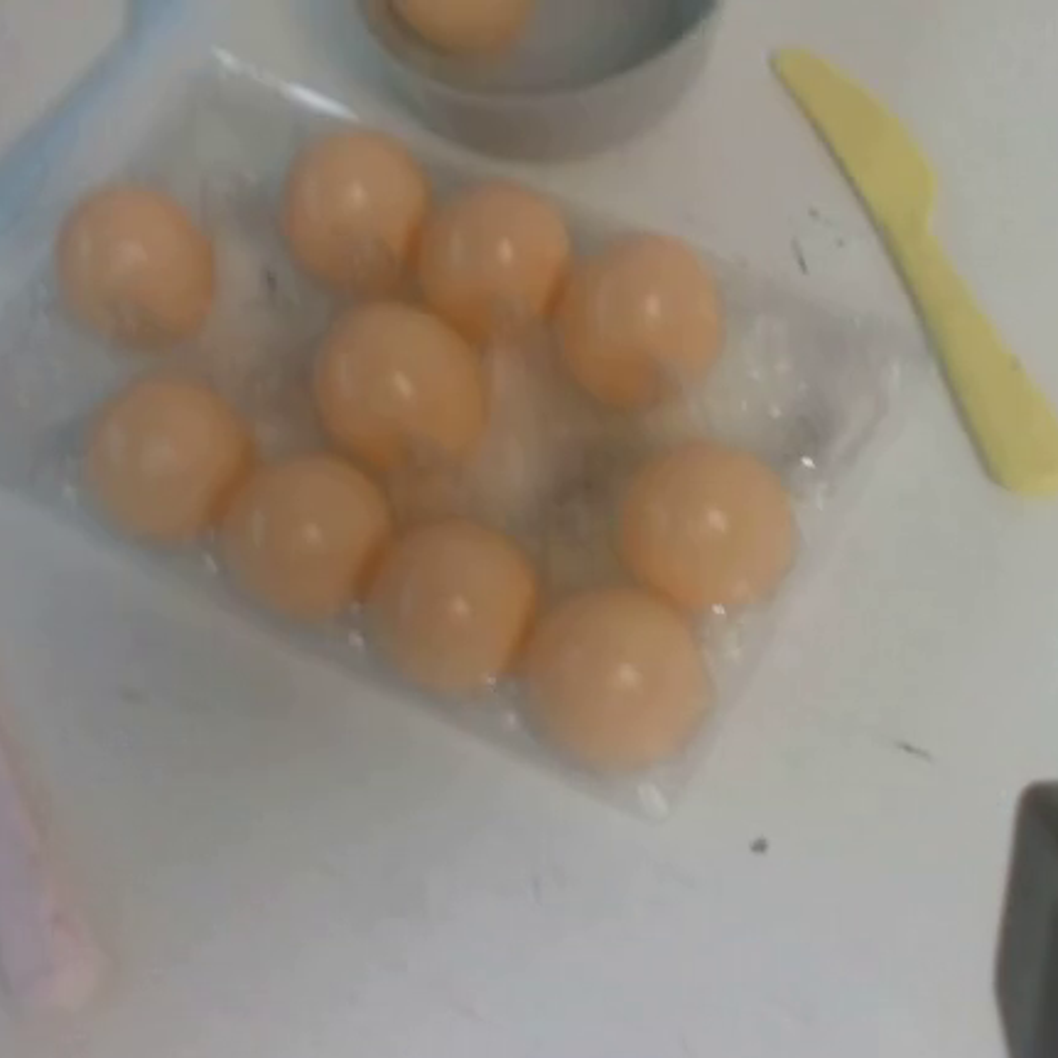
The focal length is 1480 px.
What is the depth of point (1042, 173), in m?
0.455
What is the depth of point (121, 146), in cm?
50.3
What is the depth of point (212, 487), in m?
0.397
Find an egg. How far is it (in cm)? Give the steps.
Location: (136, 263)
Edges: (103, 332), (169, 200)
Apparent span = √((169 - 103)² + (332 - 200)²) = 148 px
Physical span ≈ 4.3 cm
Distance = focal length × physical span / apparent span = 1480 × 4.3 / 148 = 43.0 cm
